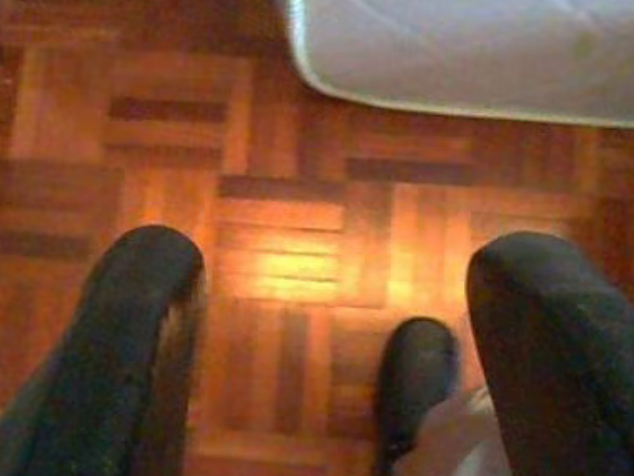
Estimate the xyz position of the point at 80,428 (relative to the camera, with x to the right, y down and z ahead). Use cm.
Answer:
(-2.1, 1.7, 6.0)

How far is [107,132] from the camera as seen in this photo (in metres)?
0.69

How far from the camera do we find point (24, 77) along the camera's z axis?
70.2 centimetres

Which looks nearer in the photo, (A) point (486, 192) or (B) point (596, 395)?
(B) point (596, 395)

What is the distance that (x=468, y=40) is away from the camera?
49.1 centimetres

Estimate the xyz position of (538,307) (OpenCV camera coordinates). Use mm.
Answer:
(27, 8, 83)

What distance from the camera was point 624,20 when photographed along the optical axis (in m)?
0.44

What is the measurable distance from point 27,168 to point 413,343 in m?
0.43

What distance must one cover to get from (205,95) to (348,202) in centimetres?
18.4

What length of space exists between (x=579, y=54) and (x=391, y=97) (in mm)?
185

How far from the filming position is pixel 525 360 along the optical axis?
0.287 feet

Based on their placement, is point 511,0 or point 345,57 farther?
point 345,57

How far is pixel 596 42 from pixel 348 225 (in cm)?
28.2

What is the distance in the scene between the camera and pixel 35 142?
694 millimetres

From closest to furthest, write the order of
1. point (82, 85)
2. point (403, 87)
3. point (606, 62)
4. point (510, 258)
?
point (510, 258), point (606, 62), point (403, 87), point (82, 85)

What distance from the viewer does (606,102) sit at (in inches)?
23.75

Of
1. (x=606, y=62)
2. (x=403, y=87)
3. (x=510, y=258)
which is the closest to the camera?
(x=510, y=258)

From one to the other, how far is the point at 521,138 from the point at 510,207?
6.9cm

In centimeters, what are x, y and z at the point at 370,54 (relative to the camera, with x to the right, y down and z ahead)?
(4.2, -14.5, 53.4)

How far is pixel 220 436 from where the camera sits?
0.65 meters

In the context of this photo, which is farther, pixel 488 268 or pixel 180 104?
pixel 180 104

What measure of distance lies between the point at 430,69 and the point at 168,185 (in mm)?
287

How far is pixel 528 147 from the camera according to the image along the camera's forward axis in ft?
2.20
